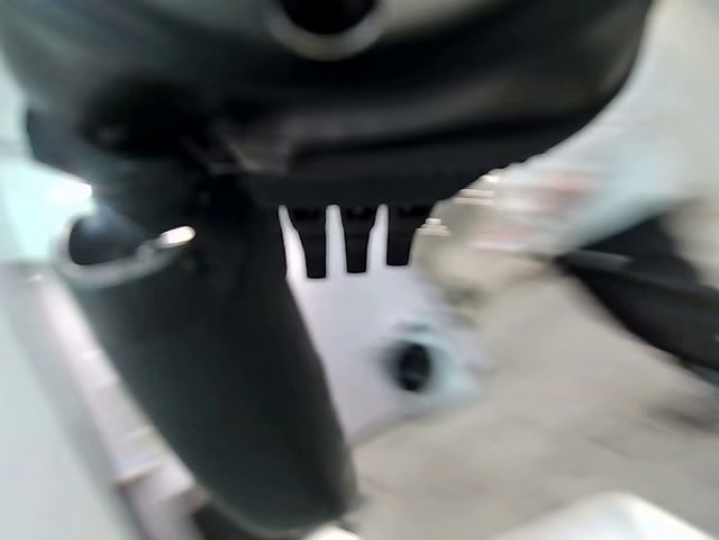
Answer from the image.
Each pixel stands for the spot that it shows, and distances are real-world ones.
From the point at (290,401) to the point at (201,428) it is 0.03 metres.
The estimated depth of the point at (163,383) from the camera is 0.10 metres.
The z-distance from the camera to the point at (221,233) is 0.08 metres.
